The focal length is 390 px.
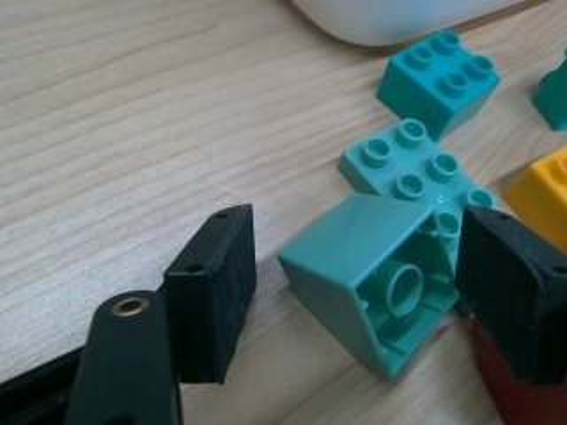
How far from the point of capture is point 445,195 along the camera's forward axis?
0.12m

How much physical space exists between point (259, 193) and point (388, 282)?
0.06 m

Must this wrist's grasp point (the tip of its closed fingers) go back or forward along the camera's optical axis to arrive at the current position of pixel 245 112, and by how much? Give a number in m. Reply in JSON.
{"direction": "forward", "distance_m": 0.030}

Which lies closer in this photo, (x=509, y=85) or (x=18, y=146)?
(x=18, y=146)

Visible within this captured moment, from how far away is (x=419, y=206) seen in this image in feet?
0.26

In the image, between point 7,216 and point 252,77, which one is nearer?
point 7,216

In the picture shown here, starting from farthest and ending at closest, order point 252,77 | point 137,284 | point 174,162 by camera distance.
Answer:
point 252,77, point 174,162, point 137,284

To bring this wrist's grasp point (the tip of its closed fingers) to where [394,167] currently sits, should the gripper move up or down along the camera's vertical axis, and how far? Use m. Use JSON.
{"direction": "up", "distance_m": 0.023}

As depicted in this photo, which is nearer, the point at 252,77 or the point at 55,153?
the point at 55,153

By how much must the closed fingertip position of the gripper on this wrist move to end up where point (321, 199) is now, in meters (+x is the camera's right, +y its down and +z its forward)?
(-0.008, -0.012, 0.014)

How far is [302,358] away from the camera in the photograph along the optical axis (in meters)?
0.10

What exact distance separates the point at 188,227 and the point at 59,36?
0.317 ft

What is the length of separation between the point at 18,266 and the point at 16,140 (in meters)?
0.04

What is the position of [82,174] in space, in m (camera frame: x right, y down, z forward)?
(-0.061, -0.012, 0.124)

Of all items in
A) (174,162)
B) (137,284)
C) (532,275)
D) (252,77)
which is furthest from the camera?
(252,77)

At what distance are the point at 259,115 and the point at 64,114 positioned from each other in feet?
0.21

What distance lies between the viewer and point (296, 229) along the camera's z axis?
12.0cm

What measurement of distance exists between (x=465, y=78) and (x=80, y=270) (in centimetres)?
13.5

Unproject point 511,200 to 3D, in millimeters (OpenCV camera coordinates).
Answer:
(81, -4, 130)

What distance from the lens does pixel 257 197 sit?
0.409ft

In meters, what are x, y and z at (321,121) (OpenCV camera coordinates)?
(0.015, -0.034, 0.143)

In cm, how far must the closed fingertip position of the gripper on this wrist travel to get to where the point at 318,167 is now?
3.2

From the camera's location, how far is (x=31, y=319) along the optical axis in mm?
102

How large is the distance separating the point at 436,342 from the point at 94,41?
0.16 meters

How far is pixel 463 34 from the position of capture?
18.0cm

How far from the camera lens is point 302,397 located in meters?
0.10

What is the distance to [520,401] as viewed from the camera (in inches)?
3.51
